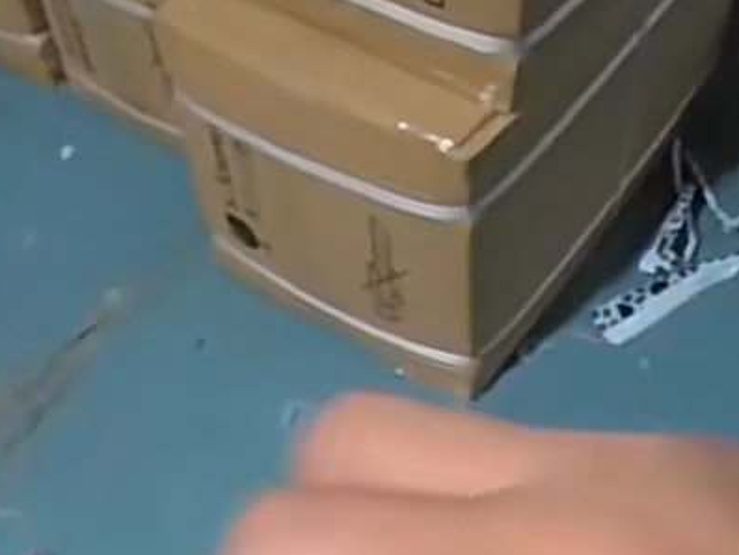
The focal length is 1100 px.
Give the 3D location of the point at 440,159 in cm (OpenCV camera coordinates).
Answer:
(4.6, -7.8, 71.7)

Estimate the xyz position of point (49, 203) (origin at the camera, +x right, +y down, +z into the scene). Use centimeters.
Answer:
(-46.0, -10.6, 160.1)

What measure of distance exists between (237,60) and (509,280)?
25.7cm

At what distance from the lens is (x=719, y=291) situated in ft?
3.118

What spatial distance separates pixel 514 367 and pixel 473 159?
0.847ft

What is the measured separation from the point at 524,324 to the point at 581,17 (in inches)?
10.61

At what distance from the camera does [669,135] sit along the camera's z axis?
1034mm

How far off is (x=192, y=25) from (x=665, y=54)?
40.0 centimetres

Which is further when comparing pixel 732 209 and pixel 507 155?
pixel 732 209

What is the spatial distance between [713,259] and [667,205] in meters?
0.081

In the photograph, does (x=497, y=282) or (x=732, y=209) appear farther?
(x=732, y=209)

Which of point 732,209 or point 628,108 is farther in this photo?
point 732,209

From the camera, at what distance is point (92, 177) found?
1618 mm

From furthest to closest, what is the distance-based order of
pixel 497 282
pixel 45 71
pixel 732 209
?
pixel 45 71, pixel 732 209, pixel 497 282

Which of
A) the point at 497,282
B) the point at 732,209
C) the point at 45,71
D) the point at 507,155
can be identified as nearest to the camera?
the point at 507,155

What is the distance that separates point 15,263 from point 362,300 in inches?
34.95

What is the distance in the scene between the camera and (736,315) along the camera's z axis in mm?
937

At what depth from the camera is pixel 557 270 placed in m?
0.904

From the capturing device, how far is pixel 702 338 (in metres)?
0.927

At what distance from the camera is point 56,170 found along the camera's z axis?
1.597 metres

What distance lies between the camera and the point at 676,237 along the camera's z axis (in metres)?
0.975

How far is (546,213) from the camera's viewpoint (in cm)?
82.8

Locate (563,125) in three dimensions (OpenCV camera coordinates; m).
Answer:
(0.139, -0.109, 0.781)
